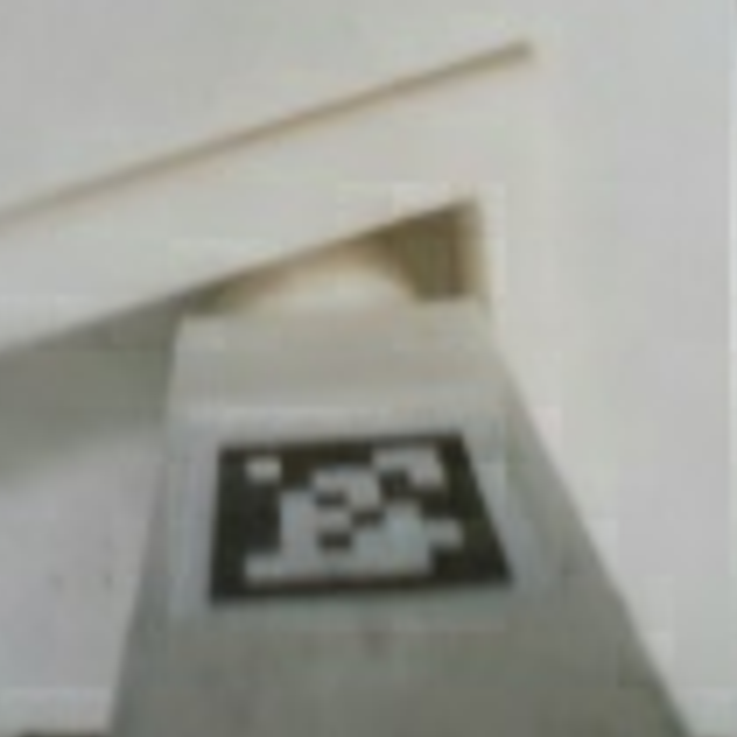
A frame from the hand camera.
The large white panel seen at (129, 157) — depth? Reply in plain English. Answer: From the lens, the large white panel seen at (129, 157) is about 10.8 centimetres away.
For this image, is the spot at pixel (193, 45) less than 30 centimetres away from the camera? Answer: Yes.
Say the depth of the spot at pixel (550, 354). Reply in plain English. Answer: From where the picture was taken, the spot at pixel (550, 354) is about 11.3 centimetres away.
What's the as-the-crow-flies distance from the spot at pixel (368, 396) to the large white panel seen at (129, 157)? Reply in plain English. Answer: The segment joining the spot at pixel (368, 396) and the large white panel seen at (129, 157) has a length of 3.0 centimetres.
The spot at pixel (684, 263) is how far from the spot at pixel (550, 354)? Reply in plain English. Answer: The spot at pixel (550, 354) and the spot at pixel (684, 263) are 1.4 centimetres apart.
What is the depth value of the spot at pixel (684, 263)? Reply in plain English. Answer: The distance from the camera to the spot at pixel (684, 263) is 11.1 centimetres.
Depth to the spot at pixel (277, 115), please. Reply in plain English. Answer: The spot at pixel (277, 115) is at a depth of 10.8 centimetres.
